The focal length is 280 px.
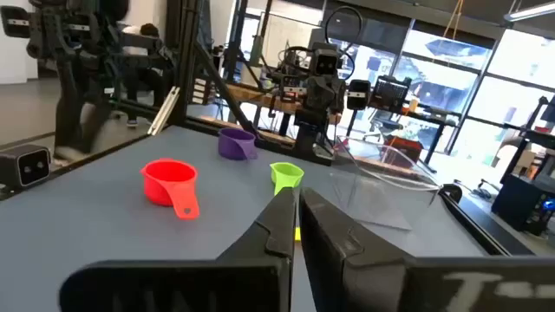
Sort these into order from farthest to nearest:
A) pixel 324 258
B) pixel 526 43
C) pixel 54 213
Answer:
pixel 526 43 > pixel 54 213 > pixel 324 258

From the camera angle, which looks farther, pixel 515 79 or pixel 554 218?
pixel 515 79

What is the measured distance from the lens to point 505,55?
4.067m

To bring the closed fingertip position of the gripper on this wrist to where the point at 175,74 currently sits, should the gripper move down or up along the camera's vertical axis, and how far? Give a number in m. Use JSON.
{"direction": "up", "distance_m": 0.242}

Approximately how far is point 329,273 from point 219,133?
0.618 meters

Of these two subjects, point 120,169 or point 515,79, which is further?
point 515,79

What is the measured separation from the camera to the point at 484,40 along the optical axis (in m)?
4.087

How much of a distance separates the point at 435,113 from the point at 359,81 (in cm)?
424.4

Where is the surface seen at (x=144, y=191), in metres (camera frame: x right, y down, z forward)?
(-0.201, 0.057, 0.430)

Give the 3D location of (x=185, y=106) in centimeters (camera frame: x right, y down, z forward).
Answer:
(-25.6, -13.7, 79.8)

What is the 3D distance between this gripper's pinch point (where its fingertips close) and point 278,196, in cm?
1.7

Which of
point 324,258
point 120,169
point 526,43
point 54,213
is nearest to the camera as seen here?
point 324,258

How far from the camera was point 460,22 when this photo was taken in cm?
409.3

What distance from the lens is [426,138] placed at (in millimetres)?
4157

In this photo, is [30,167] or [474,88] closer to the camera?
[30,167]

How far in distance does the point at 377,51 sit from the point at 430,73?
0.872 m

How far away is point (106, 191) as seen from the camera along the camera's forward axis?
1.324 feet

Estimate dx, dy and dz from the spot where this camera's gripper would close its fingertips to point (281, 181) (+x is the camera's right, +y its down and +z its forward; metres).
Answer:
(0.001, 0.035, 0.456)

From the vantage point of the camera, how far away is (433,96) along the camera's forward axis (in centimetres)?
436.9

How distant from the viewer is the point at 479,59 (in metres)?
4.157

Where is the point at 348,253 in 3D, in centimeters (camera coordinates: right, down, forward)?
(1.5, 2.1, 6.0)

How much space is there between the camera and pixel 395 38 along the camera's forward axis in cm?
428.6

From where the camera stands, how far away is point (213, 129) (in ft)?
2.652

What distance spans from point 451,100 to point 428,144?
83.5 centimetres

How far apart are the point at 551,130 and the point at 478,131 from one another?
3.182 feet

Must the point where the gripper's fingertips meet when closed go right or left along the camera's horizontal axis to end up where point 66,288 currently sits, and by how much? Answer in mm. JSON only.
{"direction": "left", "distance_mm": 37}

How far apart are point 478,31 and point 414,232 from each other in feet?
15.995
